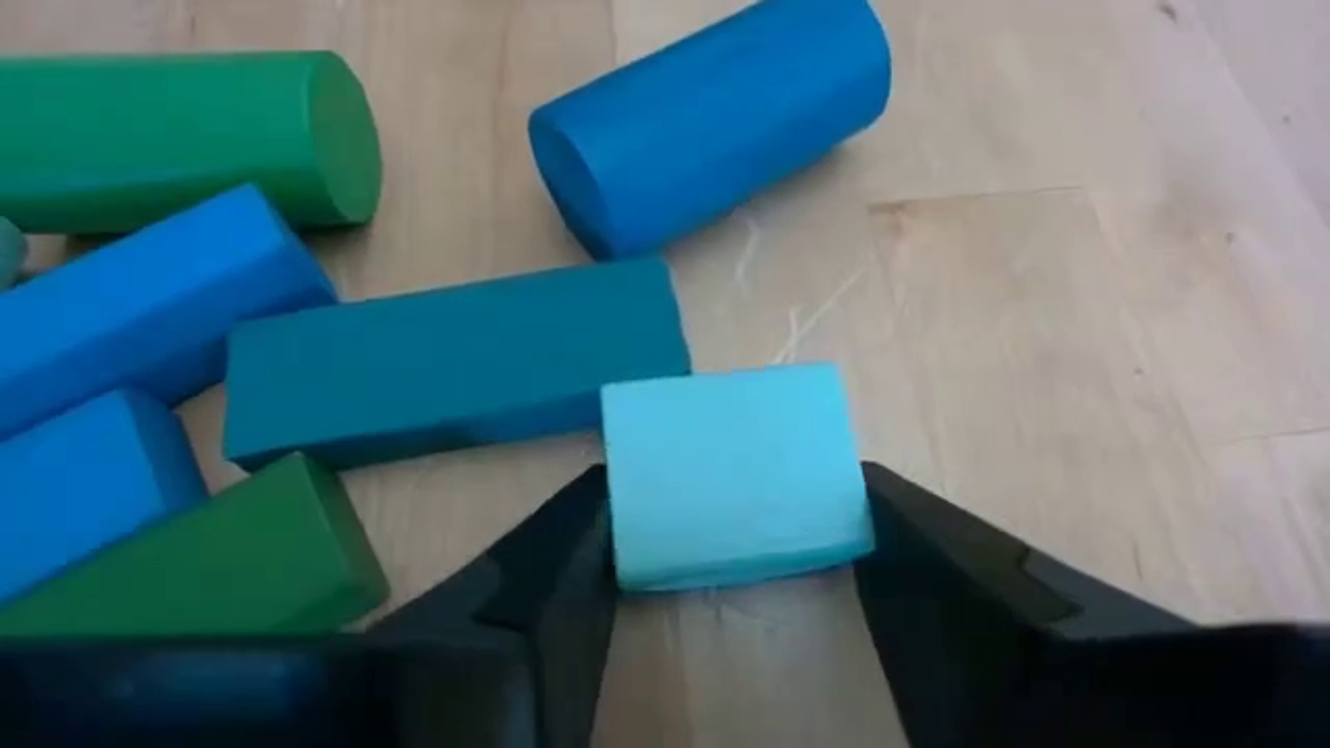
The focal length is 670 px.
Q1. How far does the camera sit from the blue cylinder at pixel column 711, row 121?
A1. approx. 10.8 cm

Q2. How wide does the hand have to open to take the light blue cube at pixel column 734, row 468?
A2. approx. 3.4 cm

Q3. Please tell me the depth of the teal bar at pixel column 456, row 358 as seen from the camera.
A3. approx. 10.0 cm

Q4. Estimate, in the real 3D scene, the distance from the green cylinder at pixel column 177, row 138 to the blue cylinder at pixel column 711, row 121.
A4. approx. 8.4 cm

